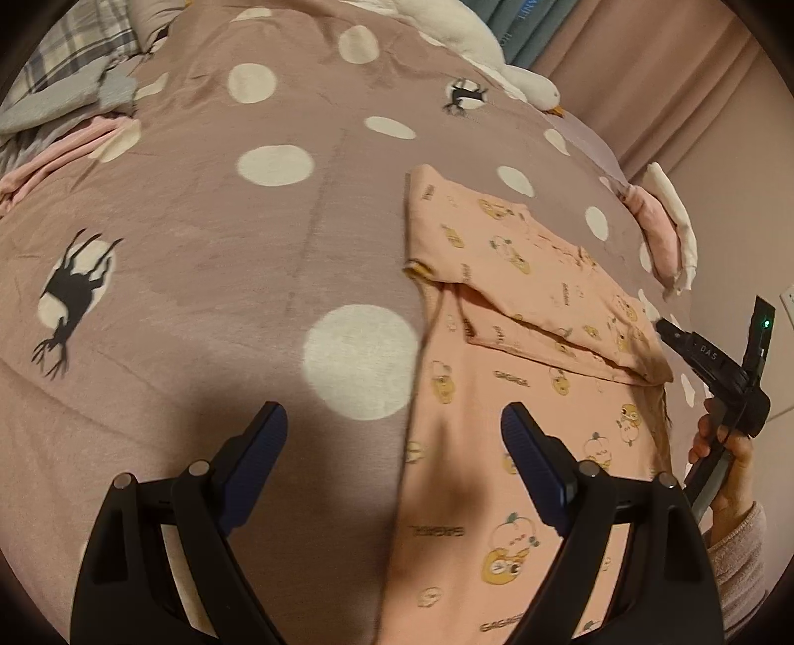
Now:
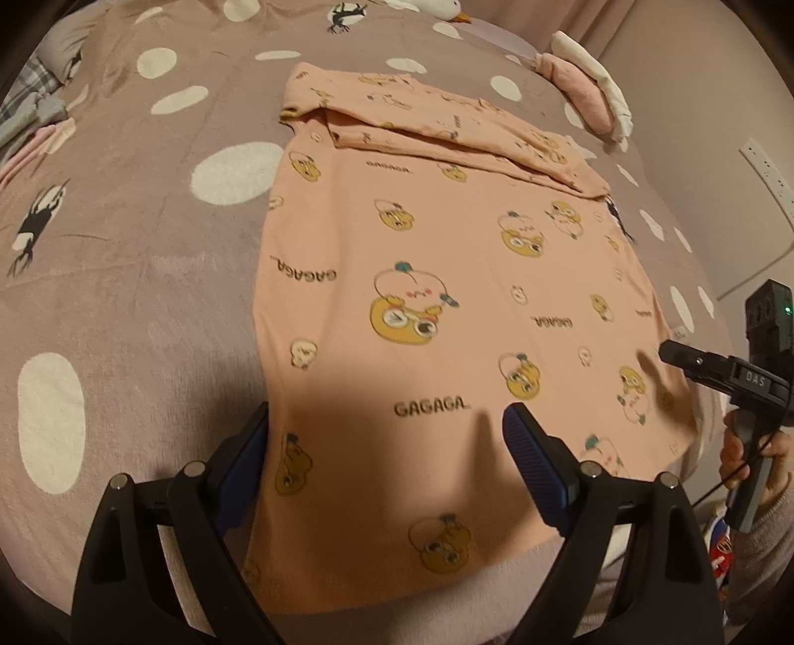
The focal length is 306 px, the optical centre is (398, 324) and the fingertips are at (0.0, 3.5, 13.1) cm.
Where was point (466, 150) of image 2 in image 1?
[572, 347]
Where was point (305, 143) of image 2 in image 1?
[442, 339]
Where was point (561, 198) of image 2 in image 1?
[630, 398]
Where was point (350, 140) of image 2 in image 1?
[484, 340]
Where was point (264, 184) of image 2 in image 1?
[397, 396]
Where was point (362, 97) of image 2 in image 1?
[487, 246]
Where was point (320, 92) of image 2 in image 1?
[451, 234]
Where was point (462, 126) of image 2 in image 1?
[570, 302]
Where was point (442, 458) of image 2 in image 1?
out of view
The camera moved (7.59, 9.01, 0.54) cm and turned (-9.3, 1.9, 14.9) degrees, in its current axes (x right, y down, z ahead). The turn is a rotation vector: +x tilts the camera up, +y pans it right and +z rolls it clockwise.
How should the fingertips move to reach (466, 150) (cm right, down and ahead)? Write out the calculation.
In image 1: (572, 347)
Lens distortion: too large to triangulate
Depth: about 21.9 cm
Right of the camera: about 5.6 cm
Down from the camera: about -14.4 cm
Offset = (right, down, depth) - fingertips = (5.6, -14.4, 21.9) - (0.0, 3.5, 13.1) = (5.6, -17.9, 8.8) cm
Between the fingers? no
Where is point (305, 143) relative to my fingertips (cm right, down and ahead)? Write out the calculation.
In image 1: (442, 339)
Lens distortion: too large to triangulate
Depth: about 16.4 cm
Right of the camera: about -5.9 cm
Down from the camera: about -11.6 cm
Offset = (right, down, depth) - fingertips = (-5.9, -11.6, 16.4) - (0.0, 3.5, 13.1) = (-5.9, -15.1, 3.3) cm
Between the fingers? no
